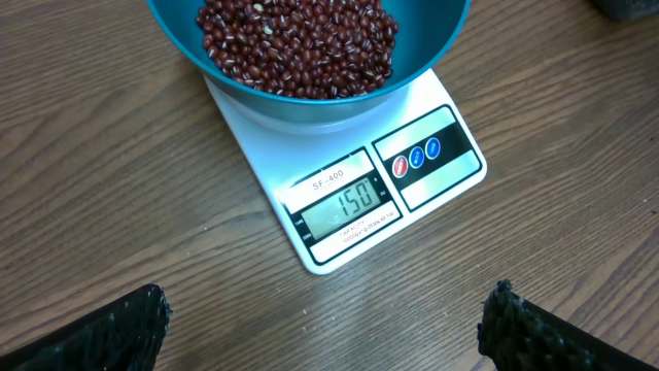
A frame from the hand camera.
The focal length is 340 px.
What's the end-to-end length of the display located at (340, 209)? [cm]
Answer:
5.1 cm
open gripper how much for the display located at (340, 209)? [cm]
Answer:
2.1 cm
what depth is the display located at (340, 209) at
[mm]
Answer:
223 mm
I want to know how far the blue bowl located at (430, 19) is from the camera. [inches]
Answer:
8.0 in
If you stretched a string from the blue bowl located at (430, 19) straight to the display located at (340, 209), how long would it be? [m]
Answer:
0.131 m
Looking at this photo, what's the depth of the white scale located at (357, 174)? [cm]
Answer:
22.7 cm
